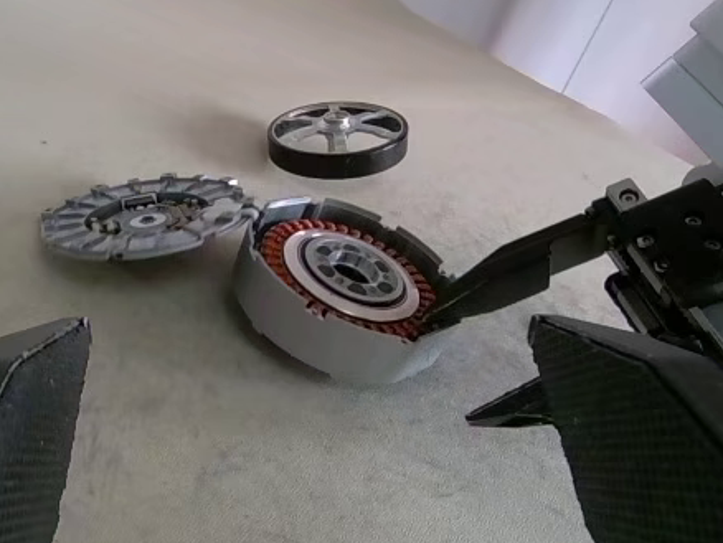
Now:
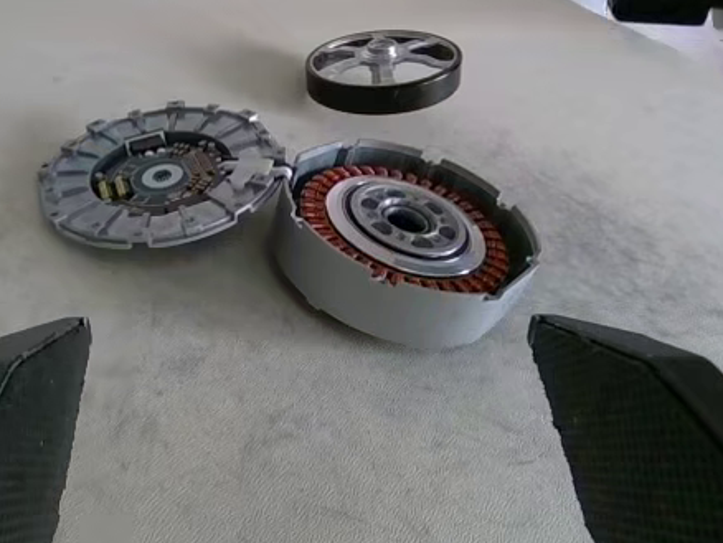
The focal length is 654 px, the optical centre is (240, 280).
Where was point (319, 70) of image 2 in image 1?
[279, 137]
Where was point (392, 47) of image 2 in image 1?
[345, 118]
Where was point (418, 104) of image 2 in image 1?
[367, 171]
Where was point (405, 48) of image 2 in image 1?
[357, 119]
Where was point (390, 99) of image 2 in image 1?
[342, 166]
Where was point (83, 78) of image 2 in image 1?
[64, 140]
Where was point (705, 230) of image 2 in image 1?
hidden
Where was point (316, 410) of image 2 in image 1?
[263, 446]
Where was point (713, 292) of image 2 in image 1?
hidden
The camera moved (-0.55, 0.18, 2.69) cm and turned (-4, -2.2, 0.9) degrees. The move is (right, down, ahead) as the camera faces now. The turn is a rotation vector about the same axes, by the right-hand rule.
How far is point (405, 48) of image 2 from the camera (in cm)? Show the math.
Same point in image 1: (357, 119)
Lens distortion: small
Corrected for the turn = (357, 119) rotated by (4, 2.2, -0.9) degrees = (383, 66)
Disparity in x = 383 − 405 = -22 px
Pixels from centre = 383 − 240 = 143 px
Depth = (focal length × move right − pixels from centre × move ahead) / disparity = (654 × (-0.55) − 143 × 2.69) / (-22) = (-359.7 − 384.67) / (-22) = -744.37 / (-22) = 33.8 cm
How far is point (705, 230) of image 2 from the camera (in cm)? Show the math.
Same point in image 1: hidden, so can't triangulate
Estimated depth ≈ 31.5 cm
